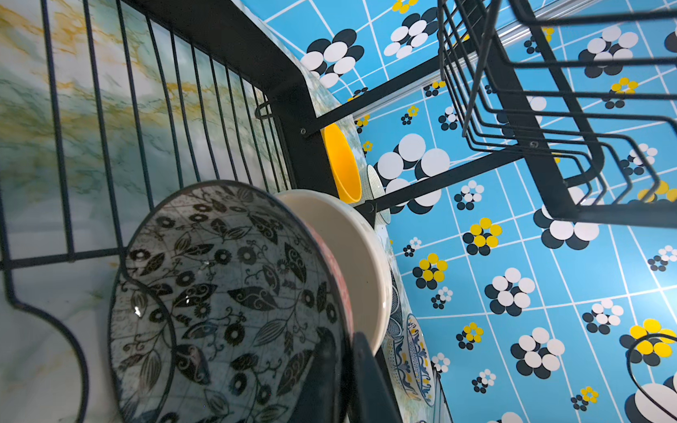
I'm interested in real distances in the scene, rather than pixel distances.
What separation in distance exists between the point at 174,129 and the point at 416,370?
47.9 centimetres

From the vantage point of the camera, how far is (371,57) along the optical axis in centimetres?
61.8

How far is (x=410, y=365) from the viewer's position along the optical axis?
0.40 meters

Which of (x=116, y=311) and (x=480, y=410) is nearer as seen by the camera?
(x=116, y=311)

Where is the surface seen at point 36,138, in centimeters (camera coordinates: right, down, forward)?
(-13.7, -3.1, 12.2)

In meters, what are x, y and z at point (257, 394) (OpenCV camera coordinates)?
(-0.036, 0.076, 0.126)

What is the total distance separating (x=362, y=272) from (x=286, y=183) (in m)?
0.18

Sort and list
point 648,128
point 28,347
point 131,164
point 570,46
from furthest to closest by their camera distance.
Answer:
1. point 570,46
2. point 648,128
3. point 131,164
4. point 28,347

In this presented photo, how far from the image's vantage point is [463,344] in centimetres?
72.6

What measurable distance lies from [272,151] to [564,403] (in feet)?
2.72

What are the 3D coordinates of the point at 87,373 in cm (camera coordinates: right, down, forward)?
(-10.8, 6.5, 12.1)

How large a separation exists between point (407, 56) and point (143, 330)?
722 millimetres

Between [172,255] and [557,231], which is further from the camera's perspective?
[557,231]

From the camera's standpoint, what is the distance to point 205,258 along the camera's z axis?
134 millimetres

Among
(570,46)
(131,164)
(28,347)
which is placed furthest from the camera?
(570,46)

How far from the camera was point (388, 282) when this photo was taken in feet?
0.53

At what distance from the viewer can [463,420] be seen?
0.73 metres

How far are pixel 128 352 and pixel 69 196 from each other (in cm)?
7.4

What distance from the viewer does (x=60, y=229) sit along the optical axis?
4.84 inches

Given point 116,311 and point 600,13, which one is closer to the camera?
point 116,311

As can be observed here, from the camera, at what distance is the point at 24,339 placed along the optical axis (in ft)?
0.35

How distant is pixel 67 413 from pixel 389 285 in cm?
15.1

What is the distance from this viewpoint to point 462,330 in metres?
0.73
